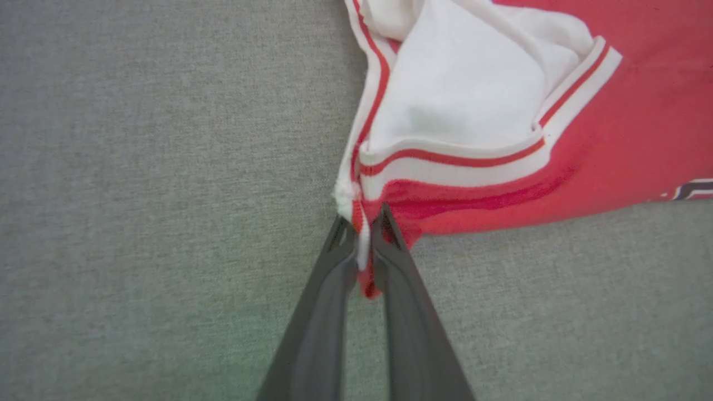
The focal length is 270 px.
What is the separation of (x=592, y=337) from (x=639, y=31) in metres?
0.17

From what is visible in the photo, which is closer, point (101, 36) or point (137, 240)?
point (137, 240)

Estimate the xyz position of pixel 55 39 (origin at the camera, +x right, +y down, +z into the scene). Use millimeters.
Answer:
(-157, -80, 133)

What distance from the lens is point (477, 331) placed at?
0.11 meters

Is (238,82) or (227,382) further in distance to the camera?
(238,82)

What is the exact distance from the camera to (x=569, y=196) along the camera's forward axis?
12.0 cm

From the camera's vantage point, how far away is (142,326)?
0.10m

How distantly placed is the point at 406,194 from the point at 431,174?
13mm

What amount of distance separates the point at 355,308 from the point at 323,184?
0.176ft

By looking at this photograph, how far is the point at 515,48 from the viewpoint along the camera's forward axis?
119 millimetres

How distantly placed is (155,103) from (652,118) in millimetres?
248

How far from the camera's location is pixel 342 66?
0.14 meters

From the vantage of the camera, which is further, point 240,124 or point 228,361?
point 240,124

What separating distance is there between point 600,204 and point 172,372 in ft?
0.65

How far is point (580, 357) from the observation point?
0.368 feet

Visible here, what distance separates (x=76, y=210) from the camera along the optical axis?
112 mm

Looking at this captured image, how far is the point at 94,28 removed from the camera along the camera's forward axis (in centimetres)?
13.6

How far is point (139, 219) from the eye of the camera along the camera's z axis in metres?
0.11

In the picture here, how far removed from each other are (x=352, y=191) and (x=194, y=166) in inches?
2.94

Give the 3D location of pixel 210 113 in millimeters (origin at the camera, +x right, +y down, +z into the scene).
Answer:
(-67, -36, 126)

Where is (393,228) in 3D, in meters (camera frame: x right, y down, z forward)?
(0.013, 0.012, 0.089)
